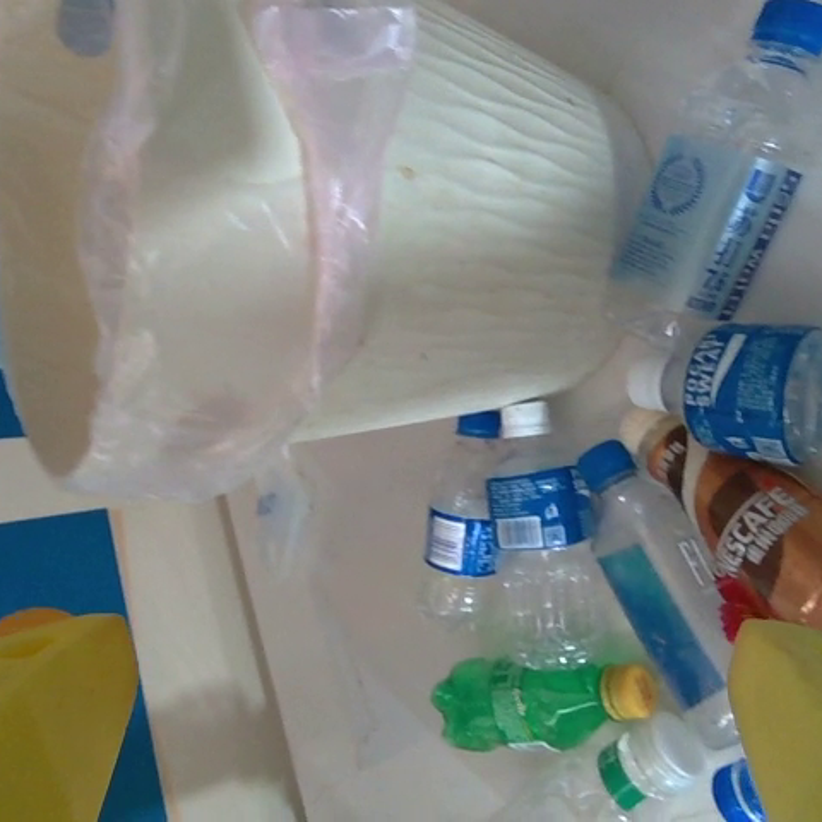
Where is the blue-capped bottle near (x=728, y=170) vertically in the frame compared to the white cap near (x=526, y=418), up or down? Answer in JSON.
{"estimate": "up"}
Which sideways direction is away from the white cap near (x=526, y=418) for the gripper, left or right? Answer in JSON.
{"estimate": "left"}
Is the white cap near (x=526, y=418) found to the left or right of the blue-capped bottle in this wrist-cam image? Answer in JSON.
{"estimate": "left"}
Does a forward move of 30 centimeters take the gripper's fingertips past the blue-capped bottle? Answer in JSON.
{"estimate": true}
